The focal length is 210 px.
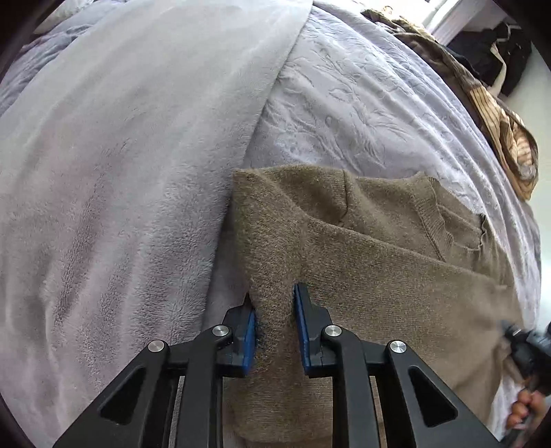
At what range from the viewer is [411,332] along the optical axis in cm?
13.5

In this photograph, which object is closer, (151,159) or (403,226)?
(151,159)

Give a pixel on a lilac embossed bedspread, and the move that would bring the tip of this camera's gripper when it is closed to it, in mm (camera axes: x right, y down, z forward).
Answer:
[362, 103], offset (101, -189, 71)

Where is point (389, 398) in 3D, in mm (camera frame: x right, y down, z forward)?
(38, 55, 48)

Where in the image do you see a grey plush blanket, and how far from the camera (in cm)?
(121, 172), 11.2 cm

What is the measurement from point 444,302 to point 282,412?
0.582 feet

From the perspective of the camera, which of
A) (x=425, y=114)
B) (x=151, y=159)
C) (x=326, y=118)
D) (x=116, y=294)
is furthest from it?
(x=425, y=114)

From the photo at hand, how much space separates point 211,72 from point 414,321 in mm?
284

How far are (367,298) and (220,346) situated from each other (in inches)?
4.16

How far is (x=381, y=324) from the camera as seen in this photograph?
0.429ft

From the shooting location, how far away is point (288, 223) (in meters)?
0.120

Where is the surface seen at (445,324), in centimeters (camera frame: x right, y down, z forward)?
(16.6, 8.9, 14.6)

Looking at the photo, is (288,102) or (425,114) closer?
(288,102)

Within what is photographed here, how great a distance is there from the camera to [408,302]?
0.460 ft

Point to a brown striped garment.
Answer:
(506, 138)

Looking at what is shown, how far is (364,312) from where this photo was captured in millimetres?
130

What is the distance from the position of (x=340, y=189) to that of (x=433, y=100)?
33.3cm

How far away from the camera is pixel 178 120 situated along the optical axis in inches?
5.19

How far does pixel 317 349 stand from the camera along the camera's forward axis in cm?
6.8

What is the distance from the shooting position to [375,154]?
18.8 centimetres

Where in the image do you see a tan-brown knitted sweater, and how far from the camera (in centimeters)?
(379,262), 14.1 centimeters
